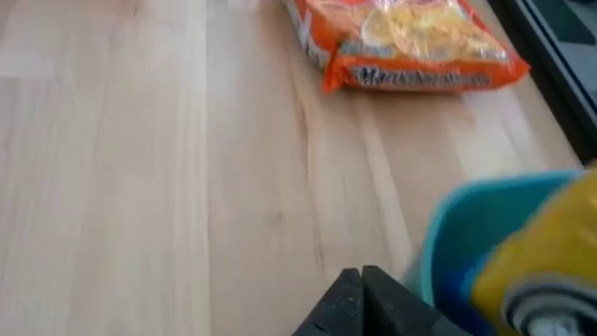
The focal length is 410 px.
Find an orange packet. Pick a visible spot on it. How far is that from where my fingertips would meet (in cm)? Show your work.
Where the fingertips would meet: pixel (359, 294), depth ≈ 10.9 cm
Orange packet: pixel (420, 45), depth ≈ 22.0 cm
Ahead = object depth - fingertip depth = 22.0 - 10.9 = 11.1 cm
Right of the fingertips ≈ 4.4 cm
Down from the fingertips ≈ -11.6 cm
Total distance = sqrt(ahead^2 + right^2 + down^2) = sqrt(11.1^2 + 4.4^2 + (-11.6)^2) = 16.6 cm
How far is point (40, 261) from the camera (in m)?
0.142
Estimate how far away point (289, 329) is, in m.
0.154
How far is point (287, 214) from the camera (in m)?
0.180
